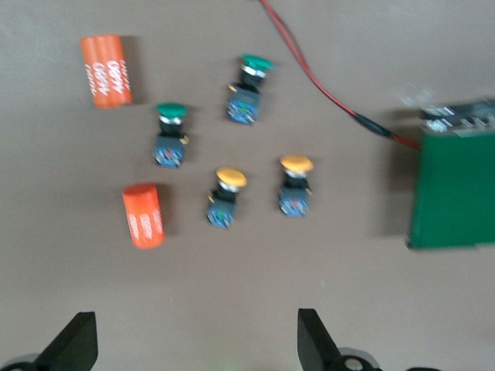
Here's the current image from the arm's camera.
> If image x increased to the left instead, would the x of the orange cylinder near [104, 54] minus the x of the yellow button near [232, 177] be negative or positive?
Positive.
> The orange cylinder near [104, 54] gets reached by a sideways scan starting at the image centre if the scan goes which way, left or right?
Left.
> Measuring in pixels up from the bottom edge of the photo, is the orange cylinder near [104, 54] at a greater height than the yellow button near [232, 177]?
Yes.
